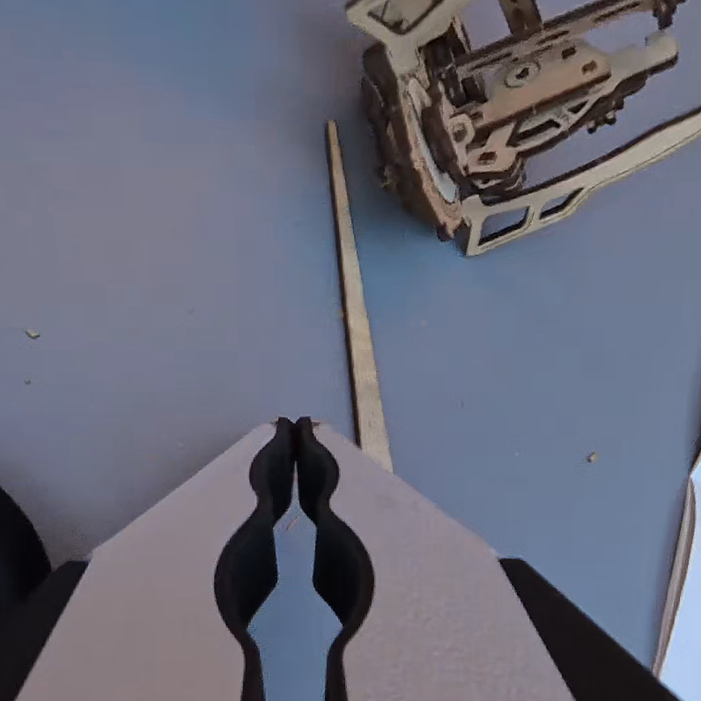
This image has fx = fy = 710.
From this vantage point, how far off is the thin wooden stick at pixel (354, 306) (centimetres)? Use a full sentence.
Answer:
The camera is separated from the thin wooden stick at pixel (354, 306) by 19.8cm.
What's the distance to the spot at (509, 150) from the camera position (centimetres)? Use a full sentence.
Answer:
The camera is separated from the spot at (509, 150) by 20.4cm.
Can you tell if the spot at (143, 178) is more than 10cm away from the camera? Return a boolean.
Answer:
True
